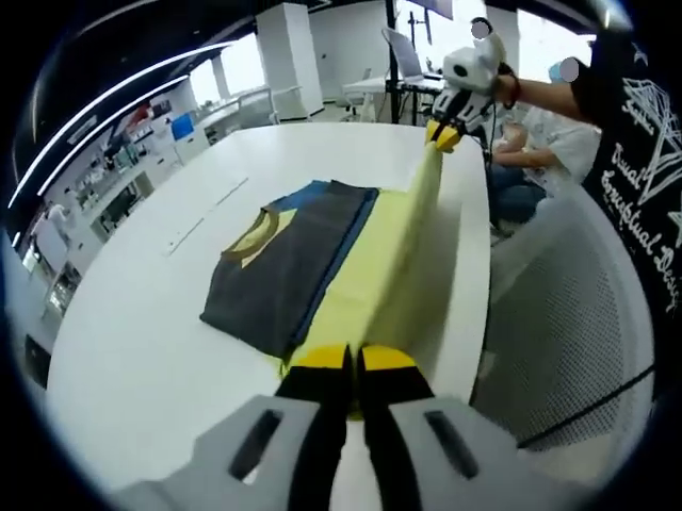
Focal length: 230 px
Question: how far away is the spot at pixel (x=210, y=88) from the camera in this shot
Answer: 412.8 cm, roughly.

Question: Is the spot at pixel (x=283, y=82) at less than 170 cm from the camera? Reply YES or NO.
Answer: NO

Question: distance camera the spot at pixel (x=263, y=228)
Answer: Roughly 37.9 cm.

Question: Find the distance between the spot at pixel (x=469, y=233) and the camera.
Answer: Around 31.9 cm.

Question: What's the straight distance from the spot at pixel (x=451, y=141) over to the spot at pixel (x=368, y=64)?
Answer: Straight line: 495.8 cm.

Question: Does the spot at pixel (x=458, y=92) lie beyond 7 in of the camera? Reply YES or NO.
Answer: YES

